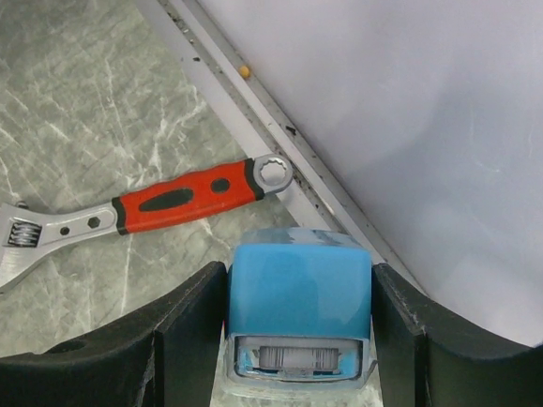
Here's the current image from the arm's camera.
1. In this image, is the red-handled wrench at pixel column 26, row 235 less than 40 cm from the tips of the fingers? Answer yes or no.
Yes.
